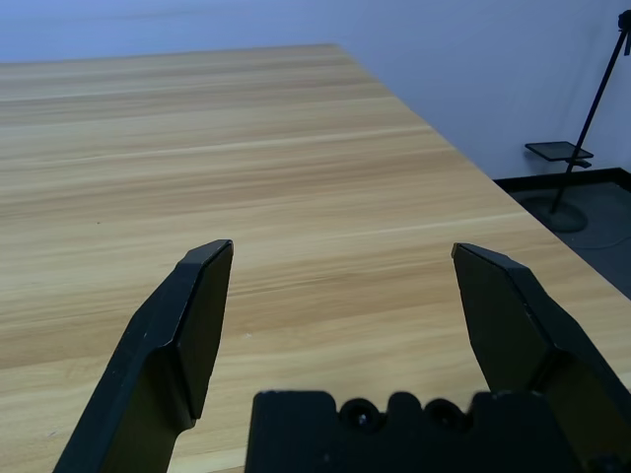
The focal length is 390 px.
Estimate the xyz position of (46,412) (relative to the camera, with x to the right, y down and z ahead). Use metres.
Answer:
(-0.139, 0.093, 0.203)

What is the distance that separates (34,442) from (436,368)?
214 mm

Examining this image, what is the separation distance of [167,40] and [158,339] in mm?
915

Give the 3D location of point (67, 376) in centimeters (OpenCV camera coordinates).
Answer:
(-13.9, 8.0, 22.0)

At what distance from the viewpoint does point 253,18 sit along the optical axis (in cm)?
86.8

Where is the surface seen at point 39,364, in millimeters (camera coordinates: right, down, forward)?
(-160, 76, 228)

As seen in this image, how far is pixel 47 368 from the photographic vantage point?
0.739 feet

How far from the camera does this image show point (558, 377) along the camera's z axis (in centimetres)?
8.1

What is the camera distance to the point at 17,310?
10.42 inches

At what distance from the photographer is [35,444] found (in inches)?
7.48

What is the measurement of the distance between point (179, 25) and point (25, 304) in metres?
0.75

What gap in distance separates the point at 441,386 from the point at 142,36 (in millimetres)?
890

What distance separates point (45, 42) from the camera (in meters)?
0.76

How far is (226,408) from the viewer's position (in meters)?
0.21

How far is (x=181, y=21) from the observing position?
0.82 m

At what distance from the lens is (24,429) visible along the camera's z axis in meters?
0.20

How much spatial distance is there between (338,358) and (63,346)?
0.17m
